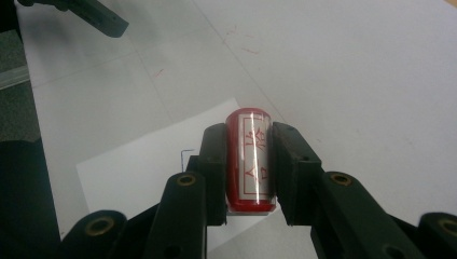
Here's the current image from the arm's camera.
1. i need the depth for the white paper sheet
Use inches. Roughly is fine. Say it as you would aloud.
Seven inches.
